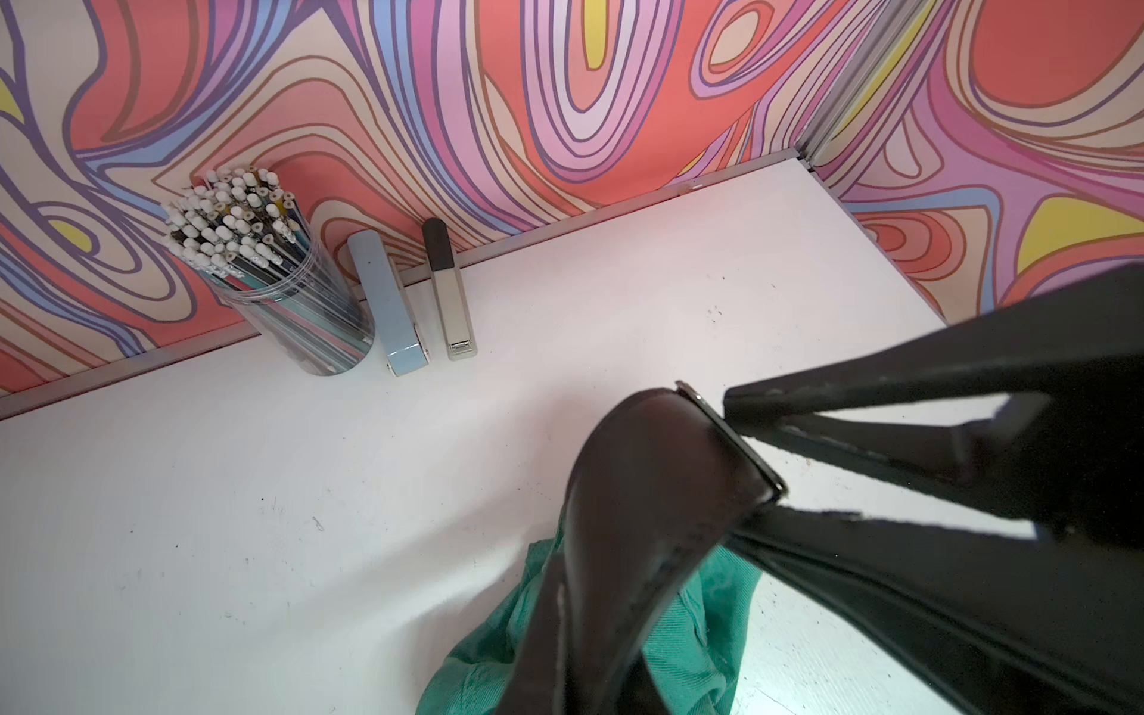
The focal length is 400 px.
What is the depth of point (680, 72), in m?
0.484
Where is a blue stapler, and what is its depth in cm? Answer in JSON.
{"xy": [386, 302], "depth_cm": 41.5}
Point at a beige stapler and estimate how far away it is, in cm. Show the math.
Location: (448, 302)
Endpoints: (432, 218), (463, 356)
Size in the image = √((463 − 432)² + (356 − 218)²) = 141 px
Real size ≈ 15.4 cm
Distance from the camera = focal length × real size ÷ size in the image = 400 × 15.4 ÷ 141 = 43.7 cm
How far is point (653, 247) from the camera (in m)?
0.559
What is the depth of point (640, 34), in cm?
42.3
